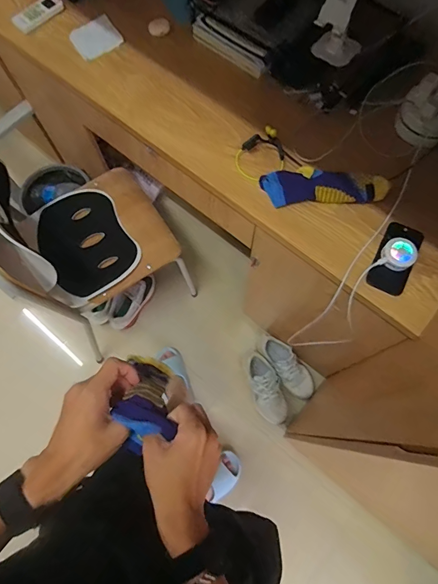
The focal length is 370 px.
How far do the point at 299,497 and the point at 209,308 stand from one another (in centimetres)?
83.7

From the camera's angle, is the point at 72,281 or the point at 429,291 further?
the point at 72,281

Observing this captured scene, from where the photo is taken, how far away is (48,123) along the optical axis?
135.8 cm

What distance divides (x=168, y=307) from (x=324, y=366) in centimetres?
64.8

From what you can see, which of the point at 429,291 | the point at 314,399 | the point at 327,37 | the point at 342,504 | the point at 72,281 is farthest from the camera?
the point at 342,504

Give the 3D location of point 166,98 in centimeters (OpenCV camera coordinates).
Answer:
(-12.5, -45.7, 89.7)

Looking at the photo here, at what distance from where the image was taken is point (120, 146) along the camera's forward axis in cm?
98.0

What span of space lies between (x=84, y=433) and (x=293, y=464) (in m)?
1.30

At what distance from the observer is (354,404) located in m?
0.86

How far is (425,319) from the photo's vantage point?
68.1 centimetres

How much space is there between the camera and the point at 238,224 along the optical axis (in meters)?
0.88

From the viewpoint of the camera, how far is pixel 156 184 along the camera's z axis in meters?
1.48

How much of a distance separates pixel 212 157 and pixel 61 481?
709mm

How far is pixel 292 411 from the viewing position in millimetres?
1330

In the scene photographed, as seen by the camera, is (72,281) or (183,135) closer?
(183,135)

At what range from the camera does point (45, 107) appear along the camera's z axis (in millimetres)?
1318

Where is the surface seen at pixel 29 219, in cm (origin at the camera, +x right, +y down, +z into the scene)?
(-56.0, -21.4, 110.8)

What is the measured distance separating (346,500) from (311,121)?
50.65 inches

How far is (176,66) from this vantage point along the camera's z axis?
90.8 cm

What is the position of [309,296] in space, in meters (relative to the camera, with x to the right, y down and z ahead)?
(0.316, 0.018, 1.301)

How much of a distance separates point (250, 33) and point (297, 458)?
4.637ft

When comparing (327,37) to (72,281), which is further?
(72,281)

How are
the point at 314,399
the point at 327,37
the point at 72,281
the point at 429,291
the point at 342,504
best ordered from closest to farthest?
the point at 429,291
the point at 327,37
the point at 72,281
the point at 314,399
the point at 342,504
